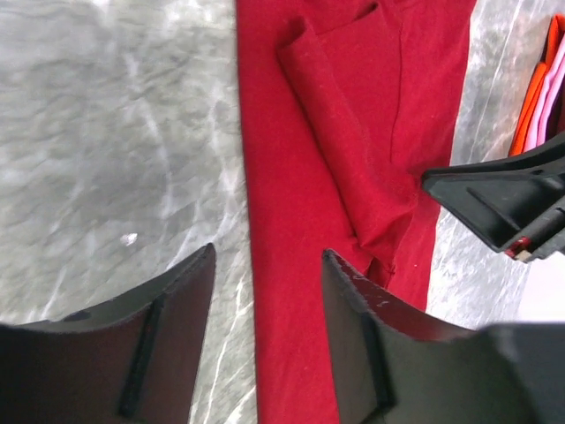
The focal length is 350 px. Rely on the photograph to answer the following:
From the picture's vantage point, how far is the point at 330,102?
223 millimetres

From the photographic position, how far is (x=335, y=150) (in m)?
0.242

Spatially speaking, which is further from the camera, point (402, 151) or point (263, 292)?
point (402, 151)

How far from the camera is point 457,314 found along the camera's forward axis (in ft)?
1.714

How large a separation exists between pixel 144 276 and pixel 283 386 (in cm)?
17.1

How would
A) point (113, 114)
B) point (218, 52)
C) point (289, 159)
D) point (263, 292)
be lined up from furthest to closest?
point (263, 292), point (289, 159), point (218, 52), point (113, 114)

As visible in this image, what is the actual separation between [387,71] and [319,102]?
81 millimetres

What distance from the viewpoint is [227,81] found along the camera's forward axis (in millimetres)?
198

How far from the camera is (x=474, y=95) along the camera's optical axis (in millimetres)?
377

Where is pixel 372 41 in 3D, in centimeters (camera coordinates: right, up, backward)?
(6.5, 12.2, -24.2)

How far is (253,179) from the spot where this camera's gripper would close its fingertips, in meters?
0.085

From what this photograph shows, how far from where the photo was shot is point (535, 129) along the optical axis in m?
0.455

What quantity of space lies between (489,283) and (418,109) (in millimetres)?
414

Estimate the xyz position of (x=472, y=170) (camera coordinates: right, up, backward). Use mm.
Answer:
(160, 37, -287)

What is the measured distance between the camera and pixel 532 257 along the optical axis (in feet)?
0.856

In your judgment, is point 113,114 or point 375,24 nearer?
point 113,114

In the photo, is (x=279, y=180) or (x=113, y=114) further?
(x=279, y=180)

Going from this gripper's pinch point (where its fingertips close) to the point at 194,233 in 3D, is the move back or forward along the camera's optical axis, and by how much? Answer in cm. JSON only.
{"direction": "forward", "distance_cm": 6.2}

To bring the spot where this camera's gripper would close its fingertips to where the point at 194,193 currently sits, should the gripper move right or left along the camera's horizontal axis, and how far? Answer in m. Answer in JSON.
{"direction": "left", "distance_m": 0.045}

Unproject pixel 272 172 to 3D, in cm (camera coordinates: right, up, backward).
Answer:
(-0.6, 2.7, -22.9)

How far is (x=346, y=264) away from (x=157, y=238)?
12.0cm

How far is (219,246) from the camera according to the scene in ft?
0.737

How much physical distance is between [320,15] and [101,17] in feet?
0.413

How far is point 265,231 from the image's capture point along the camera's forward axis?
0.240 meters

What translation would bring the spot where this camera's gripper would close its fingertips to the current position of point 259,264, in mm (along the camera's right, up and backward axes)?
(-9, -18, -97)

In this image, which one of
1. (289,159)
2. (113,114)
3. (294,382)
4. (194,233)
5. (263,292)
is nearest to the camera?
(113,114)

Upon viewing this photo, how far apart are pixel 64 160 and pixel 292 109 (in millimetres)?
133
